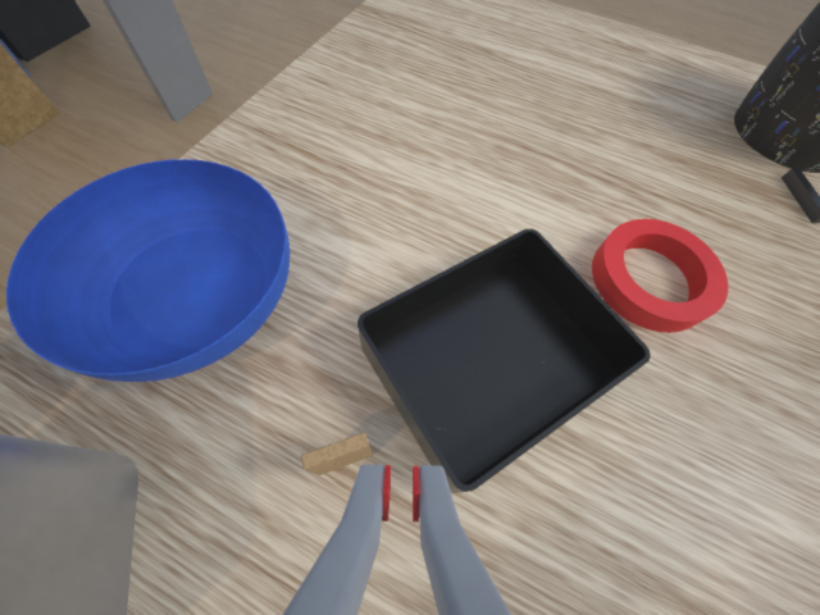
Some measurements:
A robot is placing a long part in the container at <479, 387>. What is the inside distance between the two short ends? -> 17.2 cm
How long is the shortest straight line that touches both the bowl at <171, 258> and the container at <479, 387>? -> 6.5 cm
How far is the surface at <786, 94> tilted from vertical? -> 4 degrees
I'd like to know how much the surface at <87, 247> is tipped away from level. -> 57 degrees
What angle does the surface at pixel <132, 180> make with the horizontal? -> 86 degrees
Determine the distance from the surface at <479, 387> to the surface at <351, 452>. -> 12.3 cm
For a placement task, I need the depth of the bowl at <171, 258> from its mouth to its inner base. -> 5.7 cm
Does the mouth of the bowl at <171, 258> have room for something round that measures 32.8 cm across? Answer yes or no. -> no
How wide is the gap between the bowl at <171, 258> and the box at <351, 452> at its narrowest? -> 9.4 cm
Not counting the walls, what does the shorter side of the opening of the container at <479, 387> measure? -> 13.6 cm
